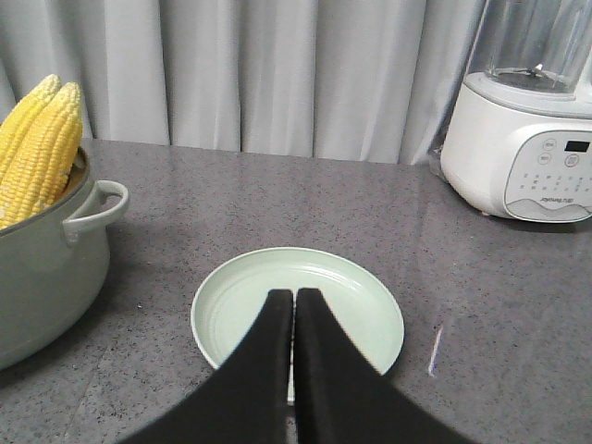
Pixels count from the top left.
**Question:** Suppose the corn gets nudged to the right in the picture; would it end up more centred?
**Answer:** yes

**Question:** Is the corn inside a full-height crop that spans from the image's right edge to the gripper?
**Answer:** no

